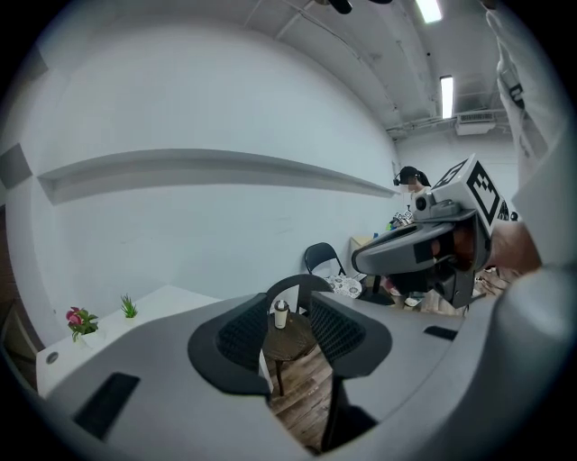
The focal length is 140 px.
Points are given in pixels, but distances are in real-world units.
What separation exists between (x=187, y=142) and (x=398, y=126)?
178.35 inches

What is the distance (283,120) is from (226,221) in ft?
2.71

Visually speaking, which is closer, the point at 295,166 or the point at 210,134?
the point at 210,134

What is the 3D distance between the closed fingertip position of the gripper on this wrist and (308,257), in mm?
1052

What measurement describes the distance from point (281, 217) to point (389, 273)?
0.96m

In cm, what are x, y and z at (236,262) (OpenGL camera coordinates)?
(-34.5, -22.5, -85.7)

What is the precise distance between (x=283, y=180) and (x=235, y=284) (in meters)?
0.85

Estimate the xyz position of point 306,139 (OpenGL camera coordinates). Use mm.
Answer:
(140, 721, -973)

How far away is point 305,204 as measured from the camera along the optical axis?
118.5cm

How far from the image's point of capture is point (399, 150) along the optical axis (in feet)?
10.84

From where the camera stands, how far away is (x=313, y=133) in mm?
1022

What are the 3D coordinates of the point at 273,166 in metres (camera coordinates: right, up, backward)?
(-0.114, 0.476, -0.975)

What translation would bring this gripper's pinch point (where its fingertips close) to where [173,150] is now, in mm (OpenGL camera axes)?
(-574, 438, -386)

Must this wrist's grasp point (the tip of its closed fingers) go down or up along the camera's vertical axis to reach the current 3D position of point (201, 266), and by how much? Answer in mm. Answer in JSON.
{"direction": "down", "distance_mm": 179}

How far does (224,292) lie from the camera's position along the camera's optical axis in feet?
2.66

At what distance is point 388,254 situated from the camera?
10.5cm

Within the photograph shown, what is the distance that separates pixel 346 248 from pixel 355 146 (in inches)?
52.19

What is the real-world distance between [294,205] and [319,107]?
1.05 meters

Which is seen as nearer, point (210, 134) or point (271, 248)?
point (210, 134)

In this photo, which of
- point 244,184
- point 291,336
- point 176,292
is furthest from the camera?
point 244,184

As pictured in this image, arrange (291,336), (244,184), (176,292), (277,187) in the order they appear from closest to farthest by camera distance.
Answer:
(176,292)
(291,336)
(244,184)
(277,187)

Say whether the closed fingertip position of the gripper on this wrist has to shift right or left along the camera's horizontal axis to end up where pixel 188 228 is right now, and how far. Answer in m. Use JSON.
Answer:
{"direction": "left", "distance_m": 0.579}

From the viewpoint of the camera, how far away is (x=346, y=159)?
133.9 cm

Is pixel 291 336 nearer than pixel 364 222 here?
Yes

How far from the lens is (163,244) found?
1.960ft

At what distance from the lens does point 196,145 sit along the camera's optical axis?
53.9cm

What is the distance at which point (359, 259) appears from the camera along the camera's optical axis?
4.78 inches
